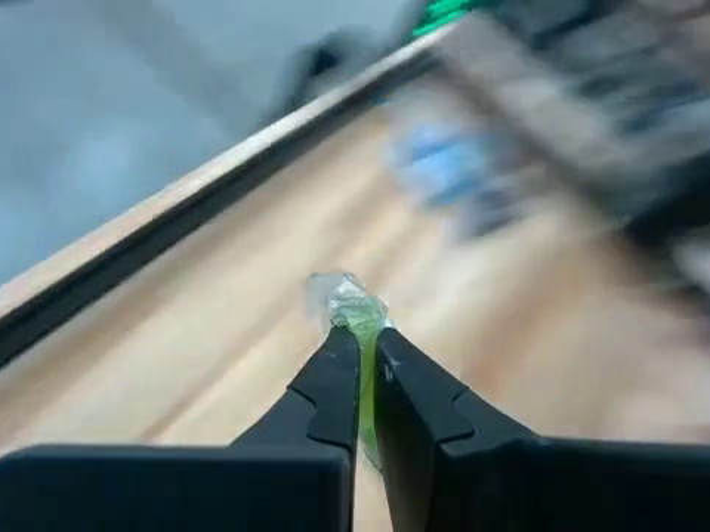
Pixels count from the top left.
<question>Would you say the wrapper near (361, 339) lies more than 4 centimeters from where the camera is?</question>
<answer>yep</answer>
<question>How long would a straight line from the spot at pixel (670, 260) to the wrapper near (361, 339) be? Give it in centimetres.</question>
<answer>68.4 centimeters</answer>
<question>Less than 30 centimeters from the camera: is that where the spot at pixel (443, 220) is?</question>
<answer>nope</answer>
<question>Please estimate how far the spot at pixel (416, 475) lies from the spot at pixel (437, 194). Give it in centimetres.</question>
<answer>49.8 centimeters</answer>
<question>Is it the spot at pixel (80, 76) or the spot at pixel (437, 194) that's closer to the camera?</question>
<answer>the spot at pixel (437, 194)</answer>
<question>In three-dimensional space, how far apart are the spot at pixel (80, 76) and the spot at pixel (161, 274)? Give it in centimetres.</question>
<answer>152.1 centimeters</answer>
<question>Which has more distance from the camera: the spot at pixel (497, 259) or the spot at pixel (416, 475)?</question>
<answer>the spot at pixel (497, 259)</answer>
<question>Camera distance of the spot at pixel (161, 274)? Give it in centimetres.</question>
<answer>35.2 centimeters</answer>
